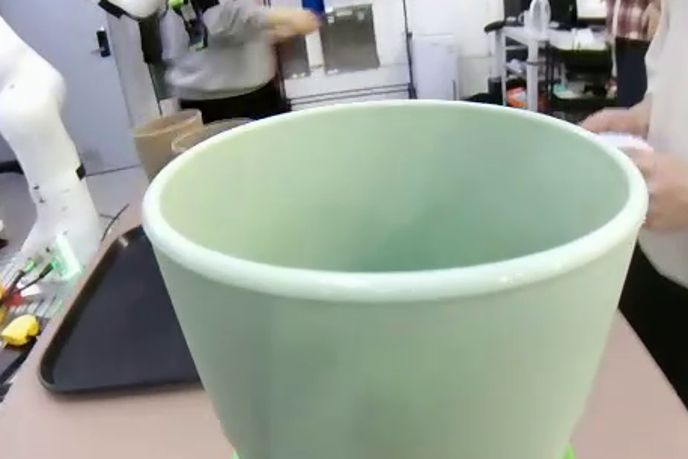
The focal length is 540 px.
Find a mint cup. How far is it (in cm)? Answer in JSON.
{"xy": [494, 241], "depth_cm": 12.2}
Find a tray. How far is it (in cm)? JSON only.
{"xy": [119, 342], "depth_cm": 49.5}
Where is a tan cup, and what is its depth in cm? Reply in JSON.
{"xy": [155, 136], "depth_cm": 54.4}
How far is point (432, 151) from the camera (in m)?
0.120
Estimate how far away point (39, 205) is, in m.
0.840
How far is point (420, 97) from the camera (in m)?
3.968
